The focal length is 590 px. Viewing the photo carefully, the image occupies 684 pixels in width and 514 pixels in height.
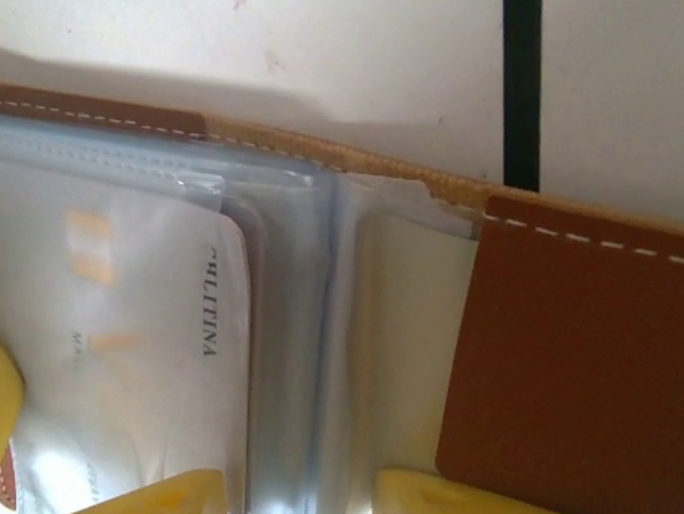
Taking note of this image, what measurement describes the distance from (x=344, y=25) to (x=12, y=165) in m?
0.057

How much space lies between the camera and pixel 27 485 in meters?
0.116

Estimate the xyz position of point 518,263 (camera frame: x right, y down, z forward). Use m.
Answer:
(0.020, 0.001, 0.067)

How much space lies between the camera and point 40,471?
112 mm

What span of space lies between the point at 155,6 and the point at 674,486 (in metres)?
0.090

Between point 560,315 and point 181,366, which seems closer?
point 560,315

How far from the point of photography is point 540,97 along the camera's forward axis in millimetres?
66

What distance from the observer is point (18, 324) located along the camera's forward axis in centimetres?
10.1

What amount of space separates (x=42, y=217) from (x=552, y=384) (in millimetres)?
78

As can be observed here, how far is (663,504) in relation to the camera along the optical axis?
6.8 cm

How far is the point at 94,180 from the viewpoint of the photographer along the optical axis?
84 mm

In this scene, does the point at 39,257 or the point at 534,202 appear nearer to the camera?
the point at 534,202

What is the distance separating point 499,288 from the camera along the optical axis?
0.069m

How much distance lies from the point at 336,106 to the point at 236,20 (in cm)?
1.8

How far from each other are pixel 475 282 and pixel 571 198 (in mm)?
14

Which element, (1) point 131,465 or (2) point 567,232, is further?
(1) point 131,465

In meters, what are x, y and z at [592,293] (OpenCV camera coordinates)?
(0.027, 0.004, 0.065)

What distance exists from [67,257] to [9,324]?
0.93 inches

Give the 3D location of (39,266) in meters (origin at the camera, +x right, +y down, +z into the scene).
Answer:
(-0.051, 0.002, 0.094)

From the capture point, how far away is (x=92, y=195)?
84mm

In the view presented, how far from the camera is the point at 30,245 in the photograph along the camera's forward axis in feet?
0.305
